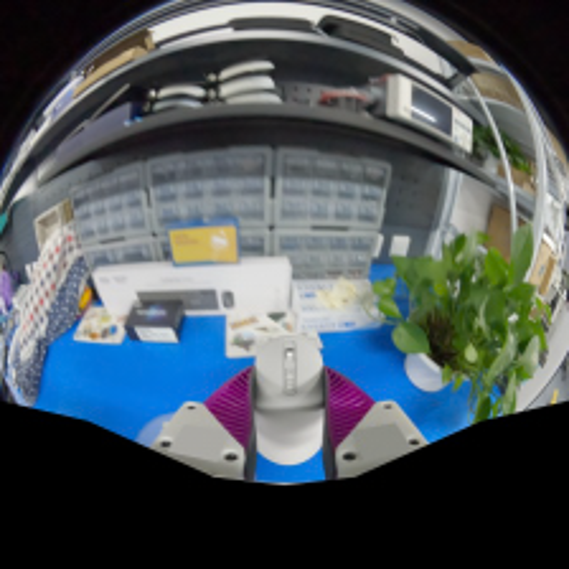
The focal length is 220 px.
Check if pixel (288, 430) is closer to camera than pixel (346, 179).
Yes
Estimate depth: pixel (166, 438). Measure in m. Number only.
0.064
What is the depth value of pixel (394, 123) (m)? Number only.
0.277
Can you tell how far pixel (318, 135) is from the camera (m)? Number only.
0.513
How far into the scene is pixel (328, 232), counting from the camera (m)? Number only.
0.529
